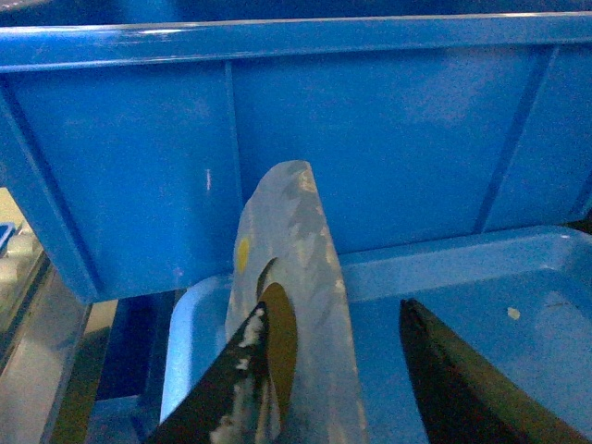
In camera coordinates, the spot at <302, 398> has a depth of 85 millimeters.
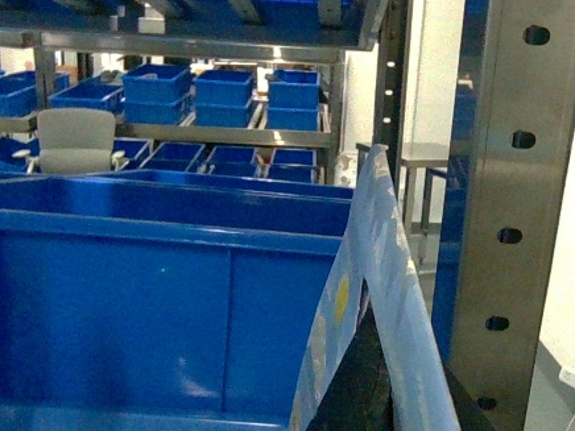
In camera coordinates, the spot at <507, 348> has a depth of 269 millimeters.
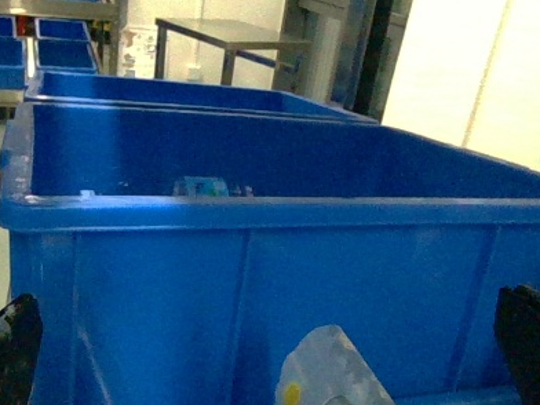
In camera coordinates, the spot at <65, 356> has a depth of 309 millimeters.
